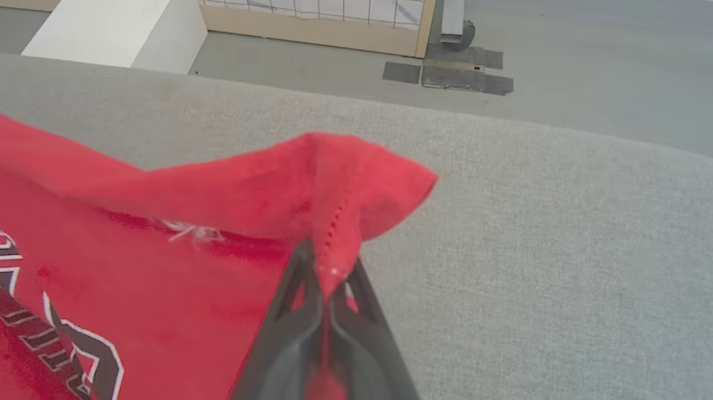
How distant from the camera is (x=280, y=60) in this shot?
0.948 meters

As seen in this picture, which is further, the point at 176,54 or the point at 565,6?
the point at 565,6

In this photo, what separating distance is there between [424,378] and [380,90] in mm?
695

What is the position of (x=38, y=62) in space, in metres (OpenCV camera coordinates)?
(-0.336, -0.147, 0.441)

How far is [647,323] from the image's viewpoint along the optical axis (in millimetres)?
314

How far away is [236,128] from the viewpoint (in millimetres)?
393

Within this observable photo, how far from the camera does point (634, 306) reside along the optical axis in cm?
31.9

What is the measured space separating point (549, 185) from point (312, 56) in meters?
0.692

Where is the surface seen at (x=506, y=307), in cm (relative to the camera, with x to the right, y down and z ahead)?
(10.1, 7.3, 31.2)

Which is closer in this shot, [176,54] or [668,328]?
[668,328]

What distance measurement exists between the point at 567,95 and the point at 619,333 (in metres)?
0.707

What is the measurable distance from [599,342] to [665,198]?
0.144m

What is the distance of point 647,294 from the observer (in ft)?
1.068

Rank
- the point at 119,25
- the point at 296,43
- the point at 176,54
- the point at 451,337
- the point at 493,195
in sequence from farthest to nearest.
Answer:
1. the point at 296,43
2. the point at 176,54
3. the point at 119,25
4. the point at 493,195
5. the point at 451,337

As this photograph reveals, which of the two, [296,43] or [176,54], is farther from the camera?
[296,43]

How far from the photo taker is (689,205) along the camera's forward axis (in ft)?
1.219

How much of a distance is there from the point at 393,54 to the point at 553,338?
0.759 m

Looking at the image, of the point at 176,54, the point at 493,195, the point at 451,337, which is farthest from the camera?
the point at 176,54

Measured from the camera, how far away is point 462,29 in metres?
0.881

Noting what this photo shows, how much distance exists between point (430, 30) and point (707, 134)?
0.549m

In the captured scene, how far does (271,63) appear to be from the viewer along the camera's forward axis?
37.15 inches

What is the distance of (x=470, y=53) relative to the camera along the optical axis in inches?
36.64

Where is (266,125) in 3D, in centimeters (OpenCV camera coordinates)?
(-8.0, -6.7, 39.8)
